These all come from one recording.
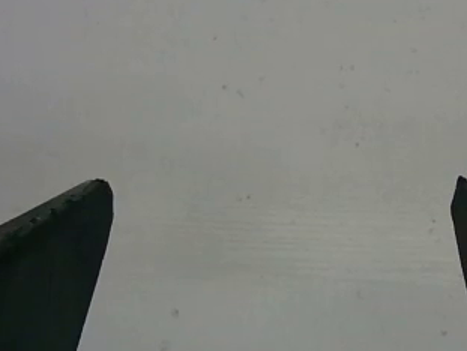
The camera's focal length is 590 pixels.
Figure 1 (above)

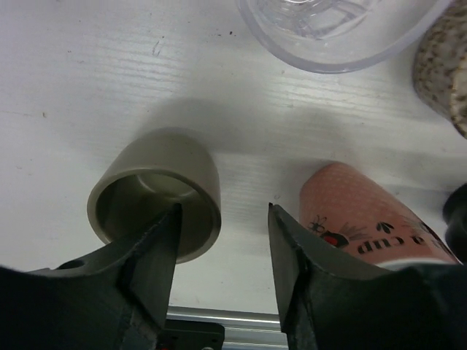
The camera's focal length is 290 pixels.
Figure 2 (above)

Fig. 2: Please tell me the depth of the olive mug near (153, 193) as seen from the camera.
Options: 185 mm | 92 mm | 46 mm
185 mm
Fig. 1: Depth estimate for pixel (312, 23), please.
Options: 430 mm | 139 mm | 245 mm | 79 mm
430 mm
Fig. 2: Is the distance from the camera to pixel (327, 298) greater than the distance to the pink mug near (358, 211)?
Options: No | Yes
No
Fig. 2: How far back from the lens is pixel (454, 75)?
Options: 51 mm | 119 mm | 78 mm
119 mm
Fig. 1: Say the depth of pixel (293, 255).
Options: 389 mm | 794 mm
389 mm
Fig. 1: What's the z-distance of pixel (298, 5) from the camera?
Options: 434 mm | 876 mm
434 mm
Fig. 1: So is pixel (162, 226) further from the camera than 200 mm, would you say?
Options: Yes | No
Yes
